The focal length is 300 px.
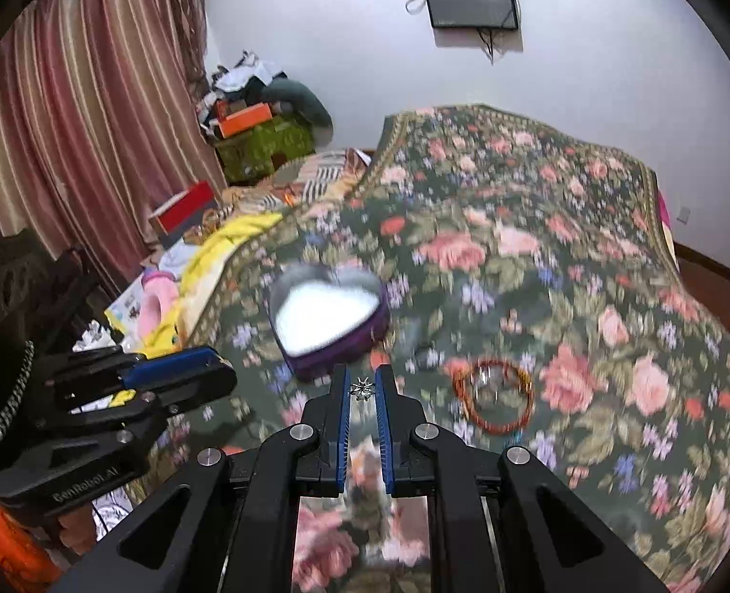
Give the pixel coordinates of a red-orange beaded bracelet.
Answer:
(494, 397)

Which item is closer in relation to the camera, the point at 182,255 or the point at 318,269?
the point at 318,269

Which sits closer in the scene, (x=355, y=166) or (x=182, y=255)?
(x=182, y=255)

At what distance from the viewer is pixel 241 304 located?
28.8 centimetres

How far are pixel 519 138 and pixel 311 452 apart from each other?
0.782 meters

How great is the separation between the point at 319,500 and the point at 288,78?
1945 mm

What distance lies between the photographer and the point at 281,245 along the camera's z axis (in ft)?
1.122

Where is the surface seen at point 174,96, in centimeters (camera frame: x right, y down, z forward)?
(-110.2, -118.9, 117.3)

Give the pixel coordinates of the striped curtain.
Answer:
(88,118)

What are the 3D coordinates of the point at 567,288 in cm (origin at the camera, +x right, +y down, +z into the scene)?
(17.4, -0.8, 21.2)

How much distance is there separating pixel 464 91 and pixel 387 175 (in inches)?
40.22

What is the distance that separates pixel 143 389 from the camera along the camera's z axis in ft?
0.388

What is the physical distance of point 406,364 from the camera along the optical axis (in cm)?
22.2

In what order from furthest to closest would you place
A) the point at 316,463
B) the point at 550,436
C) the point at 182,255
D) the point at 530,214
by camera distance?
the point at 182,255 > the point at 530,214 > the point at 550,436 > the point at 316,463

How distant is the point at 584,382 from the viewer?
169mm

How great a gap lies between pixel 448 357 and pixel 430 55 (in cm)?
146.6

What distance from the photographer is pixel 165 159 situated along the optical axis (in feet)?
4.294

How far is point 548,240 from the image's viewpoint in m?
0.277

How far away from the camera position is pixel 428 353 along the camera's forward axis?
0.741ft
